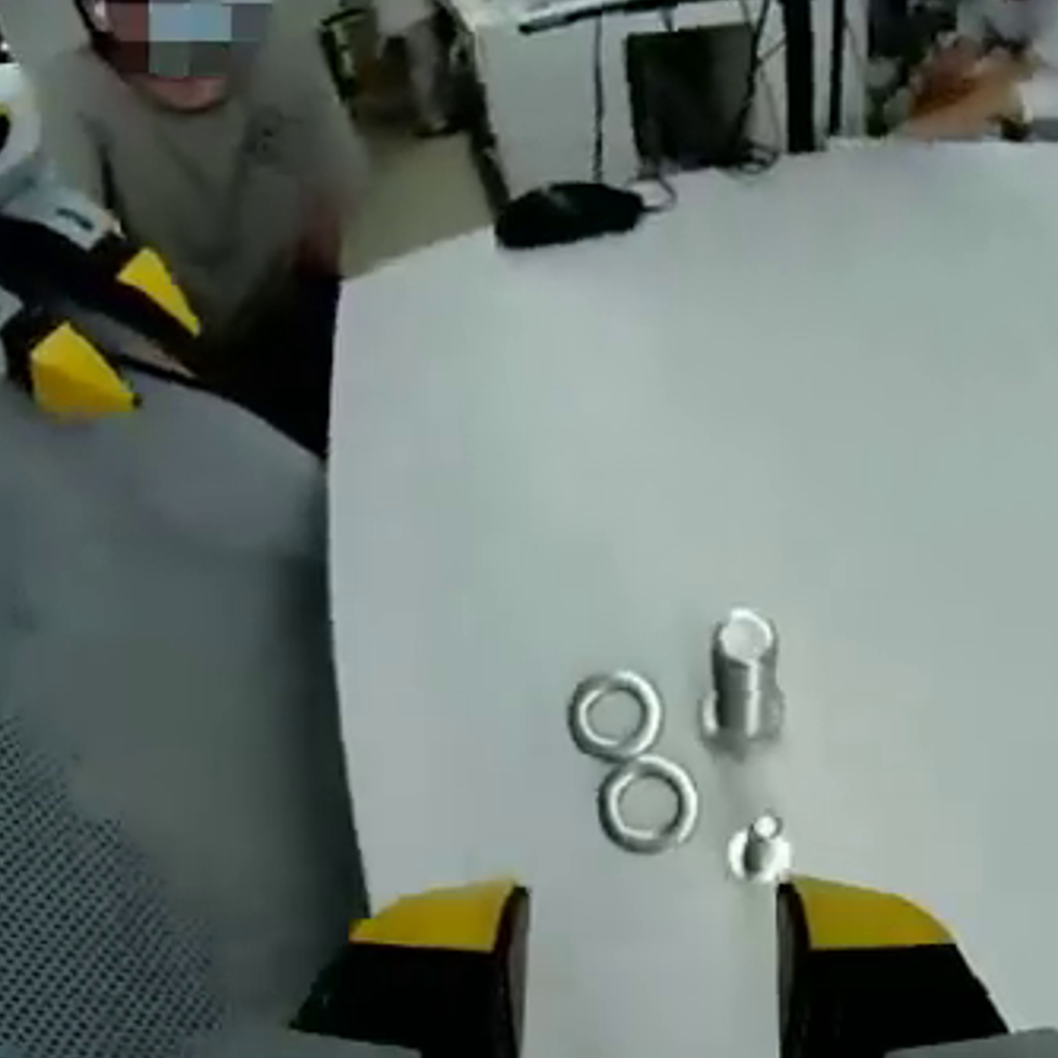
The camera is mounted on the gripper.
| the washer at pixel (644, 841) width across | 4 cm |
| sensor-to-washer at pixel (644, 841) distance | 23 cm |
